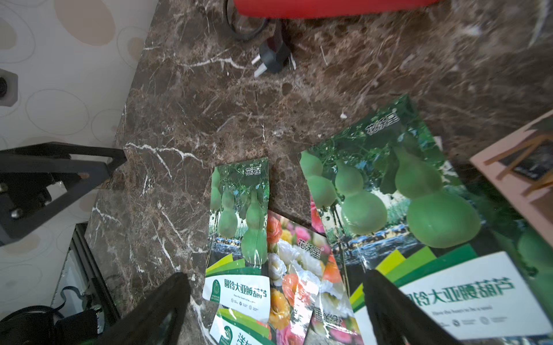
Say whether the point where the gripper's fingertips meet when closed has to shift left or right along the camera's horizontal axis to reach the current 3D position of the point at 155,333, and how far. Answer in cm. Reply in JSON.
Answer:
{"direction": "left", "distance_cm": 4.6}

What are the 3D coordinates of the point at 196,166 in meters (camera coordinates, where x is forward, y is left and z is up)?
(0.323, 0.131, 0.007)

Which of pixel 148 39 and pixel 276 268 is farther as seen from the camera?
pixel 148 39

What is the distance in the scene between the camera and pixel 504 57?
15.1cm

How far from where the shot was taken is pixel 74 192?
0.176 metres

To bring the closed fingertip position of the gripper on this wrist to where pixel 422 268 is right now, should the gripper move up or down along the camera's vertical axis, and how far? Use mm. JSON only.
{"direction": "down", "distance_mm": 21}

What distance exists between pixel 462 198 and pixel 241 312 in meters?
0.251

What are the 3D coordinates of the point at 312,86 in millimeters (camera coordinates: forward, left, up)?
(233, -45, 95)

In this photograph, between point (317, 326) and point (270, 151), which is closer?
point (317, 326)

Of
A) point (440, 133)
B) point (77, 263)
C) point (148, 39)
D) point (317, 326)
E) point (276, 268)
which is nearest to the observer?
point (440, 133)

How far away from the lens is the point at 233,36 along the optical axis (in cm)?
31.3

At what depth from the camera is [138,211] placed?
40.3cm

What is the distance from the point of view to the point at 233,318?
9.71 inches

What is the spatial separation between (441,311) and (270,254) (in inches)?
6.19

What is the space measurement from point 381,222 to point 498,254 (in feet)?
0.236

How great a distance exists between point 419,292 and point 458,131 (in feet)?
0.413

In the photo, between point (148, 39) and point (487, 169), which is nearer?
point (487, 169)

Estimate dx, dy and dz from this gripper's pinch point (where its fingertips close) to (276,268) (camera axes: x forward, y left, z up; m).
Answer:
(0.131, -0.001, -0.056)

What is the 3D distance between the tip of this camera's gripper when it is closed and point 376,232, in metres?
0.121

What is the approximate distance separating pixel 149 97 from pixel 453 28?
20.62 inches

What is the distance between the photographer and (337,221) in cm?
19.3

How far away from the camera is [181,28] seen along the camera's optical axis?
413 millimetres

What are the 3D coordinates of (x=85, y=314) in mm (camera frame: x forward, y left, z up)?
(387, 378, -268)

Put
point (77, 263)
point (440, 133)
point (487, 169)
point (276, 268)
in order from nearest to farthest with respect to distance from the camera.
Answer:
point (487, 169)
point (440, 133)
point (276, 268)
point (77, 263)

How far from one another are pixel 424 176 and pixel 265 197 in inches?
6.25

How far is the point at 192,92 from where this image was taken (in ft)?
1.177

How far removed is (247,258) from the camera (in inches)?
9.53
